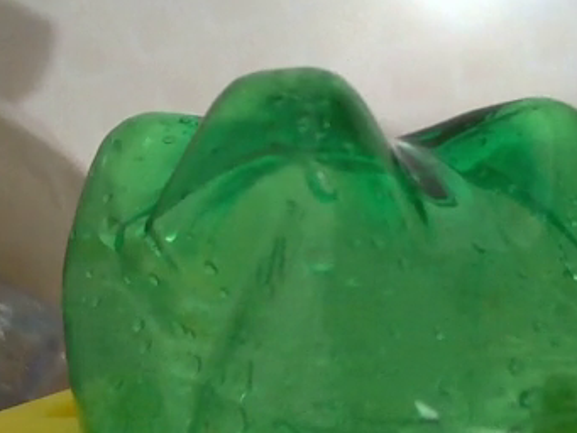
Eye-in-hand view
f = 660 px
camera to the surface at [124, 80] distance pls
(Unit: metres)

0.420 m

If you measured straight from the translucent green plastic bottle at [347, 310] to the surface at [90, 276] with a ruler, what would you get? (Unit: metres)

0.031 m

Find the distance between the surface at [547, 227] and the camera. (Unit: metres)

0.074 m

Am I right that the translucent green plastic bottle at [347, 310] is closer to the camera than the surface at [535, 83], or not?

yes

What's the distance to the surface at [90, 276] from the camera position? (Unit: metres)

0.078 m

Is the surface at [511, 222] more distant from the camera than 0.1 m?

no

